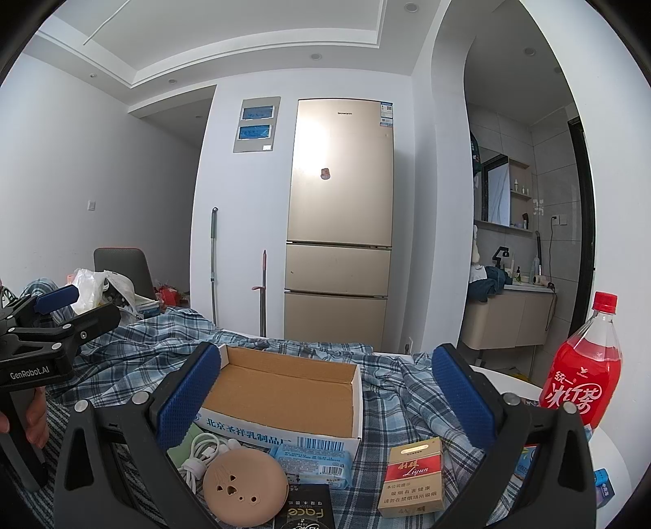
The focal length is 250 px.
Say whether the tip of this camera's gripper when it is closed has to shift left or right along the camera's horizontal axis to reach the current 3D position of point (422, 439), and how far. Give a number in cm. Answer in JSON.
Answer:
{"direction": "right", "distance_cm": 11.9}

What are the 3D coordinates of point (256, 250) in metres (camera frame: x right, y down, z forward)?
(-0.492, -0.154, 1.771)

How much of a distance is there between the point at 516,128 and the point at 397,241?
1.66 m

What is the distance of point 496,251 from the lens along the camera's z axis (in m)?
1.53

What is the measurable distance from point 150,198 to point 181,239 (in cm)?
86.0

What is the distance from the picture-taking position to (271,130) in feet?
5.48

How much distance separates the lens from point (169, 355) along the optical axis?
0.39 meters

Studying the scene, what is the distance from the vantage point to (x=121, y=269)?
888 mm

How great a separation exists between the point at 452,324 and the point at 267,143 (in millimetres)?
1778

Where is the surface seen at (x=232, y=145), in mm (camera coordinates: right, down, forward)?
(-733, -1000, 1706)

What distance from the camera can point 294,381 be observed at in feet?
1.27

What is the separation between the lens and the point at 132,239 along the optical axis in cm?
229.7

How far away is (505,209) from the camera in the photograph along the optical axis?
5.236 feet

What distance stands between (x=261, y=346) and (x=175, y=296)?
9.238ft

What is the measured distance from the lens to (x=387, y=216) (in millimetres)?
1186

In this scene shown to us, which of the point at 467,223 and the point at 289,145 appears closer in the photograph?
the point at 467,223

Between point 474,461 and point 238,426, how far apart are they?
0.815ft

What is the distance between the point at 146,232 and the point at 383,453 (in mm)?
3310

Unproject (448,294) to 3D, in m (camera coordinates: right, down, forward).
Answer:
(0.691, 0.127, 1.277)

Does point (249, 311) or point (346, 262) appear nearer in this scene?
point (346, 262)

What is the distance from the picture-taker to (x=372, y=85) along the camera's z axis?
157.6 centimetres

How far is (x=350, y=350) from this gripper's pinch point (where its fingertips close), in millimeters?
438

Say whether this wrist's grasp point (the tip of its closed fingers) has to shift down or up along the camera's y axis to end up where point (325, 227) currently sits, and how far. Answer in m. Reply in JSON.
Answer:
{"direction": "up", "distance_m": 0.254}

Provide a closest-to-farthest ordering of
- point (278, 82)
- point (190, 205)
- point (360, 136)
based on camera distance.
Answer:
point (360, 136) < point (278, 82) < point (190, 205)

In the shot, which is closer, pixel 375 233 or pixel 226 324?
pixel 375 233

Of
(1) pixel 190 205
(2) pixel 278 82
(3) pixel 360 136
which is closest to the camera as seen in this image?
(3) pixel 360 136

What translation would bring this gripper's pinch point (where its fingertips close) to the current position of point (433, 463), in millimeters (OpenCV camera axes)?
(100, 142, 36)
